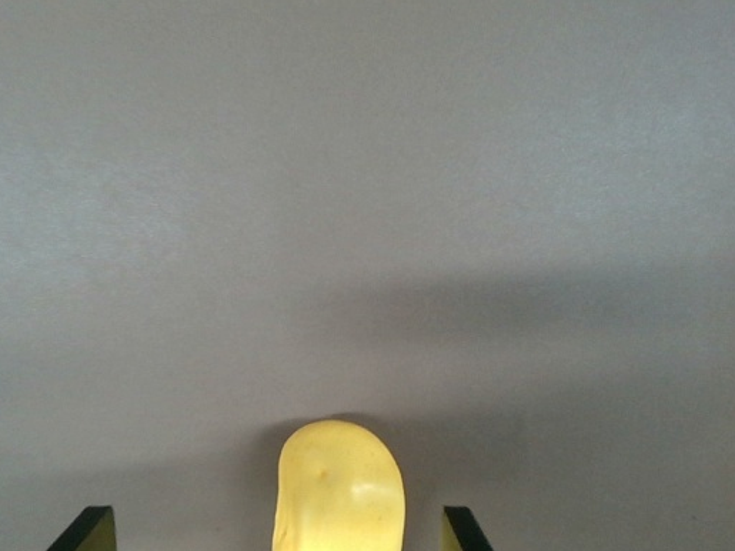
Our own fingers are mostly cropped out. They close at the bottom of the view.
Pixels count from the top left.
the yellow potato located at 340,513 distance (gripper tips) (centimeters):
7.0
